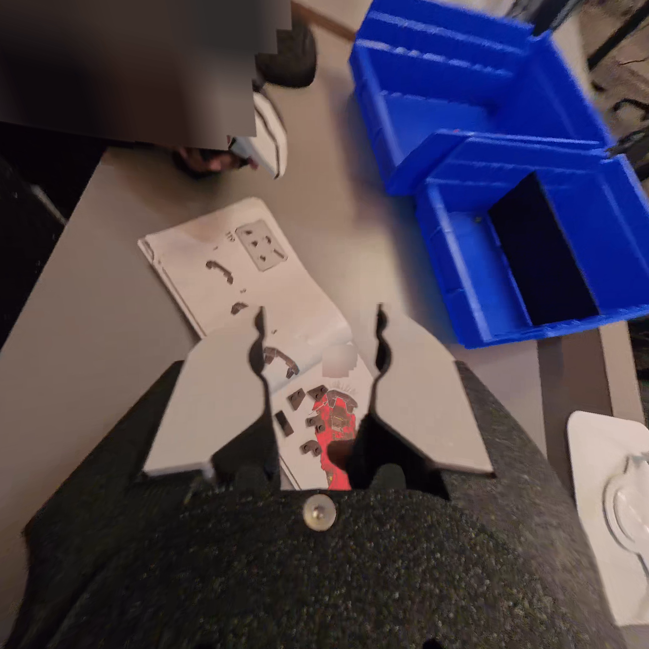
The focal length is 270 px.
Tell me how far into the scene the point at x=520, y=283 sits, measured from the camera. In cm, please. 38.0 centimeters
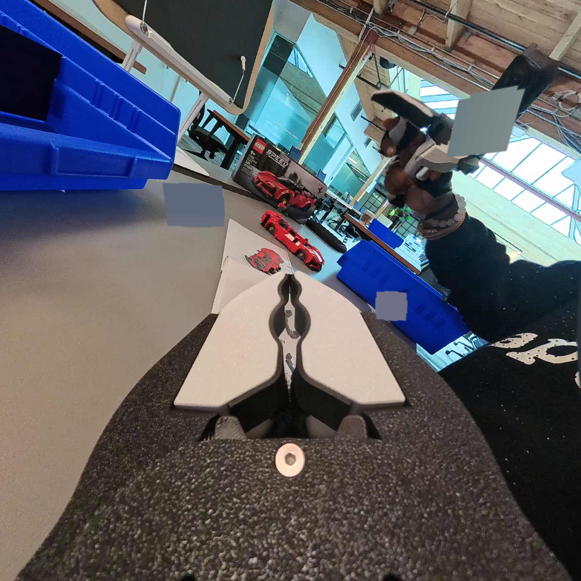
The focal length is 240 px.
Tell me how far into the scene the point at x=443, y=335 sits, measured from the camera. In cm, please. 49.3 centimeters
